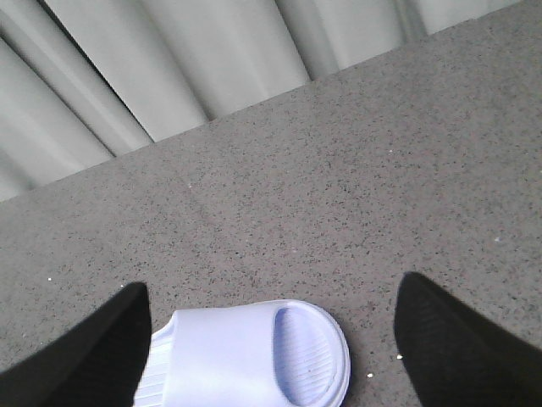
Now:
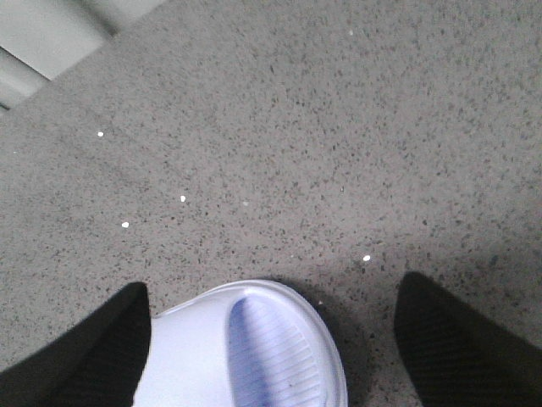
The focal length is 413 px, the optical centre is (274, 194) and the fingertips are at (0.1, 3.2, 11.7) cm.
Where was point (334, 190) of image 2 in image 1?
[362, 252]
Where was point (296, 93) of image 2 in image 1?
[345, 184]
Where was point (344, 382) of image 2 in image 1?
[348, 372]
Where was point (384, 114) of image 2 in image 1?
[405, 208]
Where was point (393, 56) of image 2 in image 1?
[418, 171]
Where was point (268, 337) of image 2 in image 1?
[298, 338]
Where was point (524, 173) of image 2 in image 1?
[494, 261]
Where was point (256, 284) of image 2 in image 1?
[296, 301]
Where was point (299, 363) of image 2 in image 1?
[318, 356]
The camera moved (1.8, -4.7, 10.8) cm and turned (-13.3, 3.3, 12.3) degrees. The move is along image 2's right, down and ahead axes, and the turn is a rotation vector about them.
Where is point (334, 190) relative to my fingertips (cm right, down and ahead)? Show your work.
Match in image 1: (362, 252)
Lens distortion: small
Corrected for the turn = (362, 252) rotated by (13.3, -3.3, -12.3) degrees = (337, 139)
Disparity in y = 139 − 190 = -51 px
Pixels from centre = 139 − 194 = -55 px
Depth = (focal length × move down − pixels from centre × move ahead) ÷ disparity = (413 × (-4.7) − (-55) × 10.8) ÷ (-51) = (-1941.1 − (-594)) ÷ (-51) = -1347.1 ÷ (-51) = 26.4 cm
Right of the camera = (x − centre x) × depth ÷ focal length = (334 − 274) × 26.4 ÷ 413 = 3.8 cm
Down from the camera = (y − centre y) × depth ÷ focal length = (190 − 194) × 26.4 ÷ 413 = -0.3 cm
Offset = (right, down, depth) − fingertips = (3.8, -0.3, 26.4) − (0.1, 3.2, 11.7) = (3.7, -3.5, 14.7) cm
Is that point where the fingertips would close? no
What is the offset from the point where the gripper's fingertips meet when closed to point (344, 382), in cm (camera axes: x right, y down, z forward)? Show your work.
Match in image 1: (348, 372)
Lens distortion: small
Corrected for the turn = (348, 372) rotated by (13.3, -3.3, -12.3) degrees = (344, 251)
Disparity in y = 251 − 382 = -131 px
Pixels from centre = 251 − 194 = 57 px
Depth = (focal length × move down − pixels from centre × move ahead) ÷ disparity = (413 × (-4.7) − 57 × 10.8) ÷ (-131) = (-1941.1 − 615.6) ÷ (-131) = -2556.7 ÷ (-131) = 19.5 cm
Right of the camera = (x − centre x) × depth ÷ focal length = (344 − 274) × 19.5 ÷ 413 = 3.3 cm
Down from the camera = (y − centre y) × depth ÷ focal length = (382 − 194) × 19.5 ÷ 413 = 8.9 cm
Offset = (right, down, depth) − fingertips = (3.3, 8.9, 19.5) − (0.1, 3.2, 11.7) = (3.2, 5.7, 7.8) cm
Is that point where the fingertips would close? no
